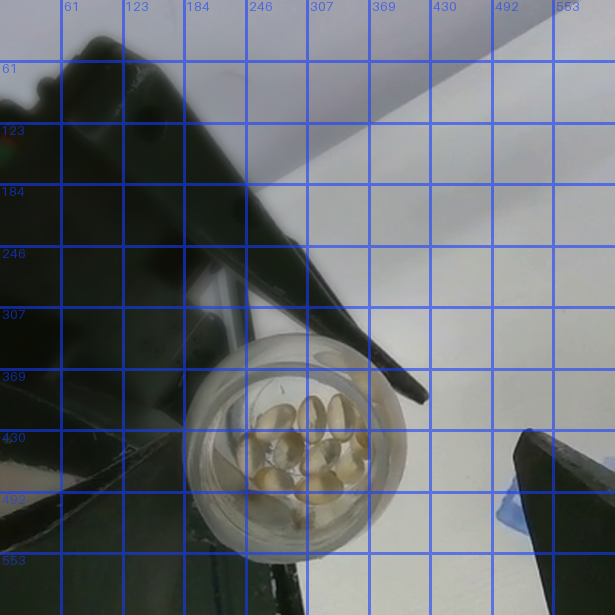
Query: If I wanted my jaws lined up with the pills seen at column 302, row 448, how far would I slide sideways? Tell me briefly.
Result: Maybe 1.0 centimetres to the left.
